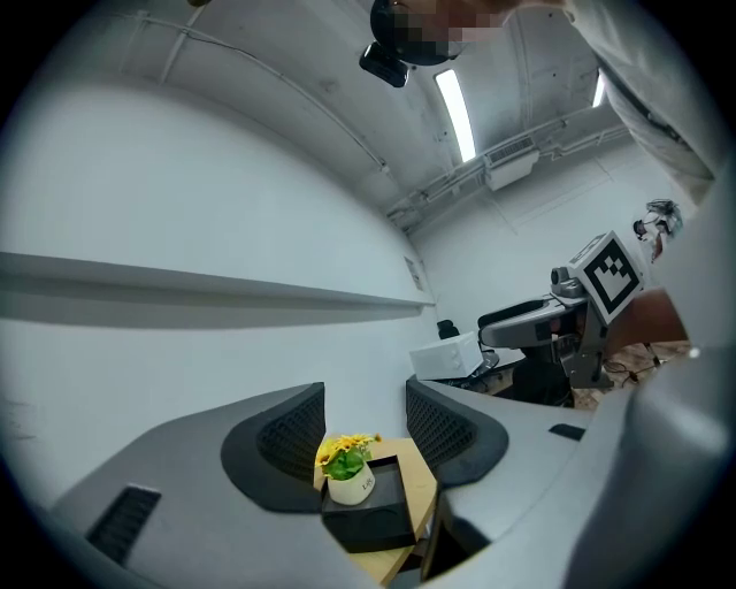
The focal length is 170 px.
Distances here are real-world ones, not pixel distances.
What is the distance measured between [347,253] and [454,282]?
221.3 cm

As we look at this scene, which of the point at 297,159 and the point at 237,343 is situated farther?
the point at 297,159

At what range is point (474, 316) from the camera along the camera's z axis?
100.61 inches

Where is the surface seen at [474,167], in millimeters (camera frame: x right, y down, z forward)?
(1538, -1976, 2005)

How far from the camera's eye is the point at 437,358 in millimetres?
1168

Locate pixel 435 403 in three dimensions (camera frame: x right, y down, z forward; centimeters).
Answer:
(3.0, 5.0, 7.3)

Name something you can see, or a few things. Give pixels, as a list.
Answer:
- pot (349,473)
- tray (375,519)

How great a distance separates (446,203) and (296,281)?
3.14 meters

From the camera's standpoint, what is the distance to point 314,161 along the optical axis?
145.2 cm

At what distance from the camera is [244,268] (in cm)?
58.8

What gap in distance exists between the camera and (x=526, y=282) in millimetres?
2136

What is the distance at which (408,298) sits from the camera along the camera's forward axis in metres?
1.89

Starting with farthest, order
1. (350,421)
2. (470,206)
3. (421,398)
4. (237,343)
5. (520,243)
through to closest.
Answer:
(470,206), (520,243), (350,421), (237,343), (421,398)

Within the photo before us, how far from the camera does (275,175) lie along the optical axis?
91.9 centimetres

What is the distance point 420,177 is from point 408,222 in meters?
0.89

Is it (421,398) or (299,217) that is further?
(299,217)

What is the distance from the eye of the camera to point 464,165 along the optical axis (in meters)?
1.87

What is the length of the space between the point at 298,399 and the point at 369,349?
4.051 feet
